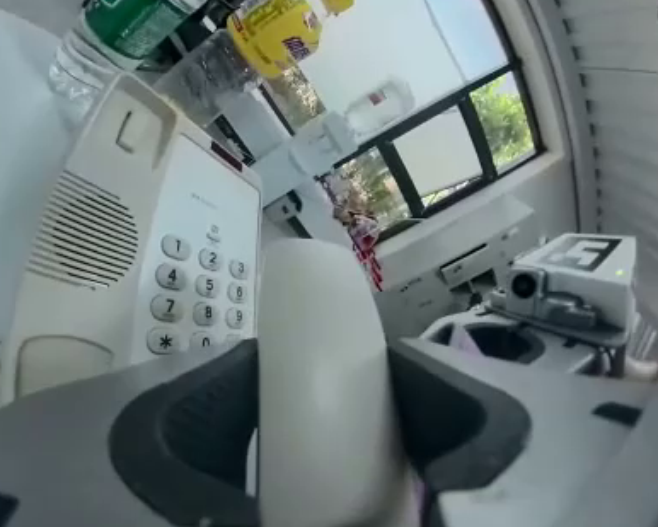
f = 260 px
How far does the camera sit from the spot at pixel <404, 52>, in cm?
That's 166 cm.

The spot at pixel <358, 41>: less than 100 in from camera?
yes

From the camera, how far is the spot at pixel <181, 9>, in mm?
I'd estimate 101 mm.

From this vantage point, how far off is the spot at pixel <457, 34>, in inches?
Roughly 61 in.

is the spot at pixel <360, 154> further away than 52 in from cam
yes

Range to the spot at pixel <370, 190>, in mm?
It's 2358 mm away.

